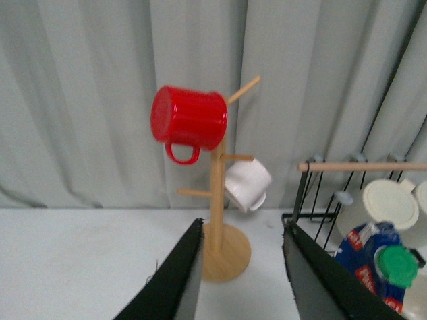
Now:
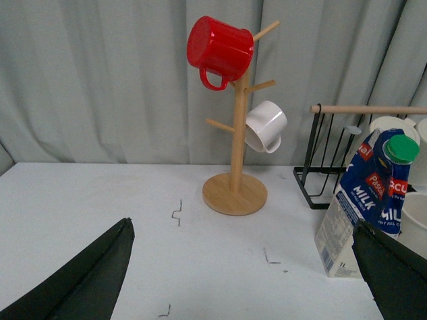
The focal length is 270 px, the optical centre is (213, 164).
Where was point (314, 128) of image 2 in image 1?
[303, 182]
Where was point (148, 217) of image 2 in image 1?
[119, 286]
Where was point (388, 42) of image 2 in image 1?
[385, 90]
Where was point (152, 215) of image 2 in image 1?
[124, 283]
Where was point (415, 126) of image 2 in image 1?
[413, 192]
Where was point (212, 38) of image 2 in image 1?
[175, 113]
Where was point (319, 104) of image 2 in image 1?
[307, 162]
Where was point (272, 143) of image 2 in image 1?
[255, 201]
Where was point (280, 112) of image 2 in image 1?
[264, 171]
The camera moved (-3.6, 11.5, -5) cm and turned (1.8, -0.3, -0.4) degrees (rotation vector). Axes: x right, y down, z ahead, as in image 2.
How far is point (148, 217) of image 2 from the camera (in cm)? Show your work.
Same point in image 1: (119, 286)
Lens distortion: small
With the camera's turn undone = (119, 286) rotated by (-1.8, 0.3, 0.4) degrees = (118, 295)
Disparity in y = 295 - 217 = 78 px
Pixels from centre = 295 - 164 = 131 px
Depth = (focal length · move down - pixels from centre · move ahead) / disparity = (270 · 11.5 - 131 · (-5)) / 78 = (3105 - (-655)) / 78 = 3760 / 78 = 48.2 cm
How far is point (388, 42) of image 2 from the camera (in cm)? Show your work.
Same point in image 1: (385, 90)
Lens distortion: small
With the camera's turn undone = (385, 90) rotated by (-1.8, 0.3, 0.4) degrees = (386, 100)
Disparity in y = 100 - 42 = 58 px
Pixels from centre = 100 - 164 = -64 px
Depth = (focal length · move down - pixels from centre · move ahead) / disparity = (270 · 11.5 - (-64) · (-5)) / 58 = (3105 - 320) / 58 = 2785 / 58 = 48.0 cm
